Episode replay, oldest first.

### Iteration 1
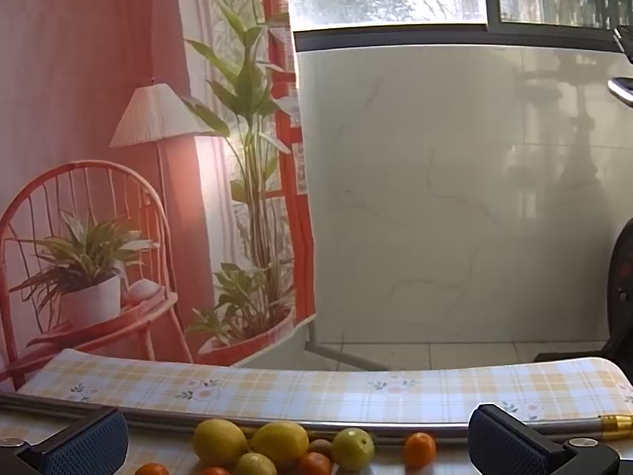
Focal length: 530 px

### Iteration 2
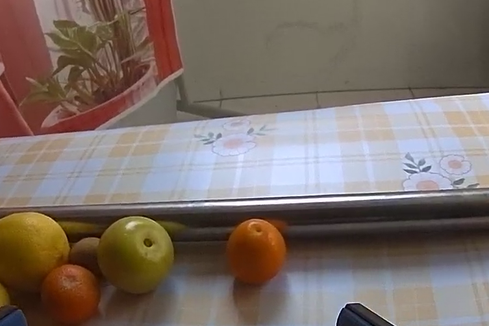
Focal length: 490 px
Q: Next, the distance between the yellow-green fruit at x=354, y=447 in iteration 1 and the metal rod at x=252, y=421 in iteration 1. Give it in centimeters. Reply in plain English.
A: It's about 13.6 cm.
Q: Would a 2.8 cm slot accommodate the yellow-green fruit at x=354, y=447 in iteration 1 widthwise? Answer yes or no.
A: no
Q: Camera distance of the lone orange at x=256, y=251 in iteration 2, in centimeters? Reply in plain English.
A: It's 27.5 cm away.
